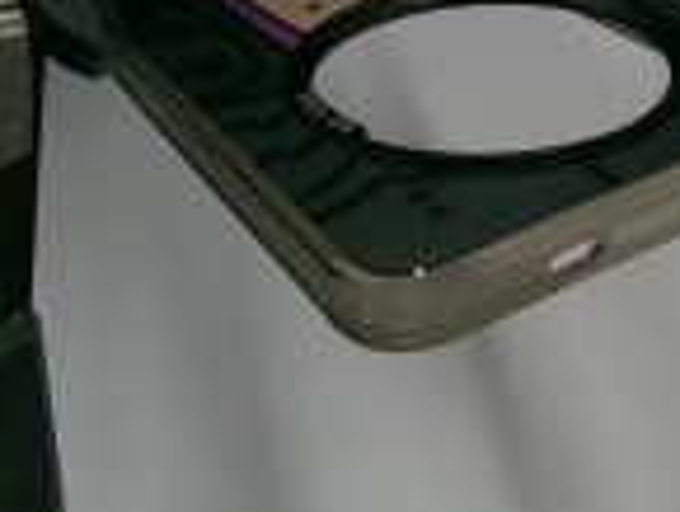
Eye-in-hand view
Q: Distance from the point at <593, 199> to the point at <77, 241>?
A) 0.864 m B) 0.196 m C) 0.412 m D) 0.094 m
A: B
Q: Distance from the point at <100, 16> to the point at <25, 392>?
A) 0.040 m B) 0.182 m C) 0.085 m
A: C
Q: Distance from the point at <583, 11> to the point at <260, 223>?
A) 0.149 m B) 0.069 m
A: B
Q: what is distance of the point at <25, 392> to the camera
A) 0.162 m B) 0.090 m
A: B
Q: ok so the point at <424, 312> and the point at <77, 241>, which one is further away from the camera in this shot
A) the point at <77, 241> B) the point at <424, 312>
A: A
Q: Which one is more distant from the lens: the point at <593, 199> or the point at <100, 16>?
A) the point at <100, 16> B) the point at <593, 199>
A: A
